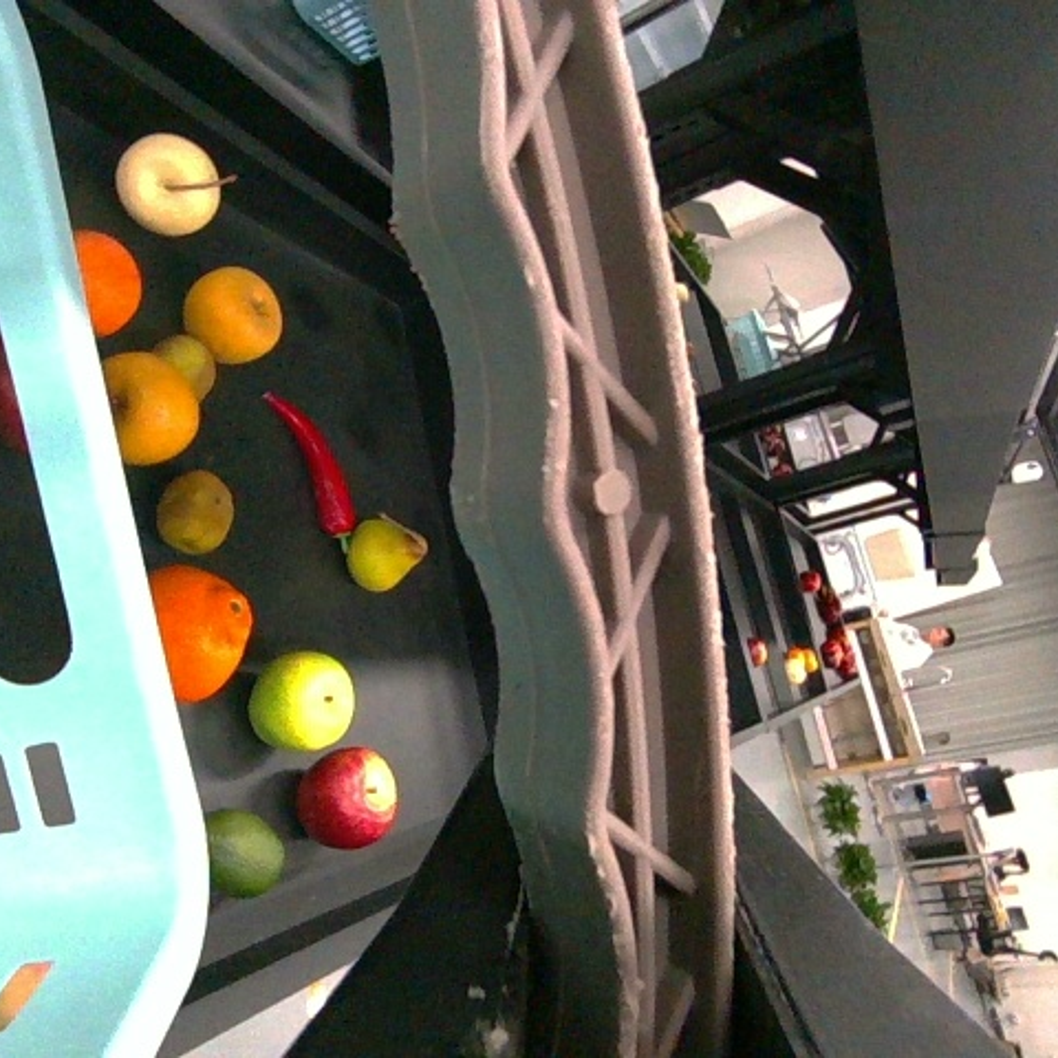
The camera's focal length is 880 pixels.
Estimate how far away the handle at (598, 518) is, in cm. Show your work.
Physical size ≈ 2.0 cm
Opposite edges: (464, 543), (709, 498)
Apparent size = √((709 - 464)² + (543 - 498)²) = 249 px
Depth = focal length × physical size / apparent size = 880 × 2.0 / 249 = 7.1 cm
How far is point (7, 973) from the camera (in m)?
0.203
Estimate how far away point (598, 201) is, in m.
0.071
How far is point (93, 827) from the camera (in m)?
0.228
